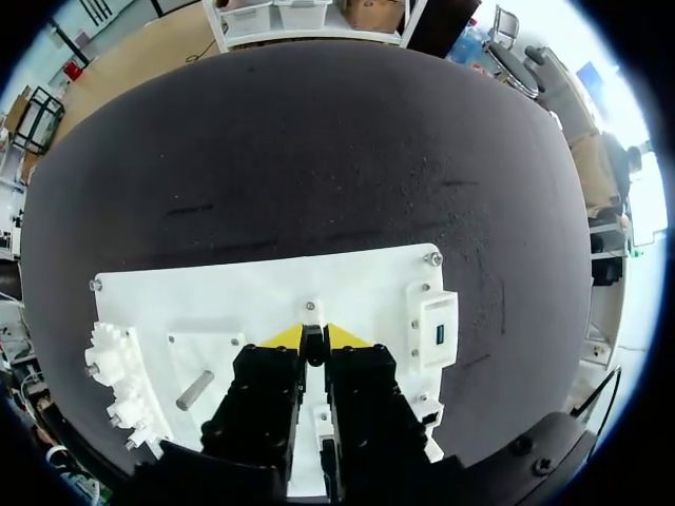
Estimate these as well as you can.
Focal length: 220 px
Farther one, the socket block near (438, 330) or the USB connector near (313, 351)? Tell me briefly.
That would be the socket block.
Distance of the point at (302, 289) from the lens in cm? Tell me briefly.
Its depth is about 13.2 centimeters.
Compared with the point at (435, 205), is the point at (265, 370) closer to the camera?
Yes
